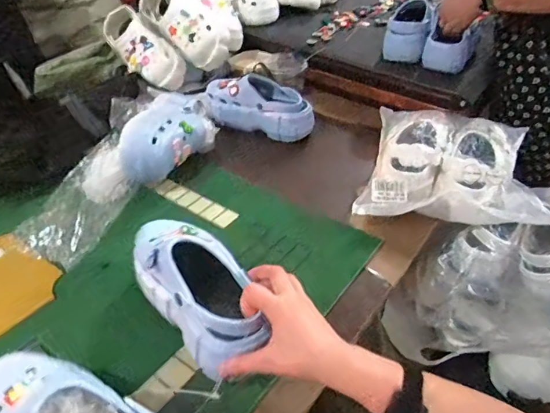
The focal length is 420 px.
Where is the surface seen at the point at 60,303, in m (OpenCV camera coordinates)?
(-0.299, 0.136, 0.647)

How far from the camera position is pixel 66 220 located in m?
0.745

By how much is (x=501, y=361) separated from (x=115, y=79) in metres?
1.027

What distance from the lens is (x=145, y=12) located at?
1.140m

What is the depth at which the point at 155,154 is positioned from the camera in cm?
76.4

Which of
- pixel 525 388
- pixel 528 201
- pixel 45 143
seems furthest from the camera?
pixel 45 143

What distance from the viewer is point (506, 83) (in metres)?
0.972

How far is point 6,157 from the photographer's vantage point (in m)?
0.905

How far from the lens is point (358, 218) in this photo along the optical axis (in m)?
0.727

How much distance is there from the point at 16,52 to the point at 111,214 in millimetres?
1776

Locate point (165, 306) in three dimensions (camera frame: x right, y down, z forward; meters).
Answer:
(-0.134, 0.125, 0.552)

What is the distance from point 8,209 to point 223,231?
0.389 meters

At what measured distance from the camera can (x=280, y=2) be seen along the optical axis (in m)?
1.265

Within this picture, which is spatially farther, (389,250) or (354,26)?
(354,26)

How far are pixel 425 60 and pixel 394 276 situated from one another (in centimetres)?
60.1

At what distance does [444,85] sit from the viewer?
97.2cm

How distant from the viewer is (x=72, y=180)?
83.2 cm

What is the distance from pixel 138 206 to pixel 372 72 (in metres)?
0.651

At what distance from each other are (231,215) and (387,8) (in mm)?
1007

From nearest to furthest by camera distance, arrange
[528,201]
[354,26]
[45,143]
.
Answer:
[528,201]
[45,143]
[354,26]

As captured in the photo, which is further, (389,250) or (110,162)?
(110,162)

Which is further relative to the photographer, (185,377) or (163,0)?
(163,0)

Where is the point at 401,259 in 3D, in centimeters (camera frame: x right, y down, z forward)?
(20.1, 8.4, 65.2)
